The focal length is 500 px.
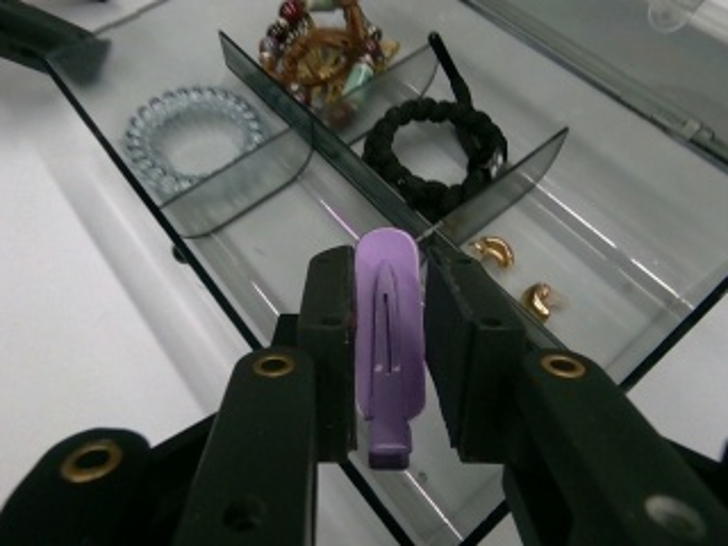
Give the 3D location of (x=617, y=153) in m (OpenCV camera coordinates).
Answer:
(0.094, -0.044, 0.185)

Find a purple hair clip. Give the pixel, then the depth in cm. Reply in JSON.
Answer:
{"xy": [387, 331], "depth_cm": 9.3}

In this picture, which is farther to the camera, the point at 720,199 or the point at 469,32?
the point at 469,32

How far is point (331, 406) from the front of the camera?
7.4cm

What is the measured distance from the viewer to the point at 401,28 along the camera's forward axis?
0.223m

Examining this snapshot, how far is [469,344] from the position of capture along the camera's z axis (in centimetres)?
7.1

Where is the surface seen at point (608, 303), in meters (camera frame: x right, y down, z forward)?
(0.076, 0.010, 0.156)

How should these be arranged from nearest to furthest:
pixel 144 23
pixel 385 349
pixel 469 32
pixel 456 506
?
pixel 385 349 → pixel 456 506 → pixel 144 23 → pixel 469 32

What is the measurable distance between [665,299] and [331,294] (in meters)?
0.125

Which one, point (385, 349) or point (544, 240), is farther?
point (544, 240)

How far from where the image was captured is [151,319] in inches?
6.21

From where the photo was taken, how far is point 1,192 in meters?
0.184

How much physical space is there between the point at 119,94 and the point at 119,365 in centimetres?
9.7

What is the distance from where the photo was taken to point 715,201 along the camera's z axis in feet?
0.574

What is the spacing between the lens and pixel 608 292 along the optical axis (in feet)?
0.518

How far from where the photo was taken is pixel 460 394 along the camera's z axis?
0.074m

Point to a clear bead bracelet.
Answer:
(194, 130)

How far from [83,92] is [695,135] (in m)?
0.187

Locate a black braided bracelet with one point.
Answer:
[433,142]

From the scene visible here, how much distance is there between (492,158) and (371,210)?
1.73 inches
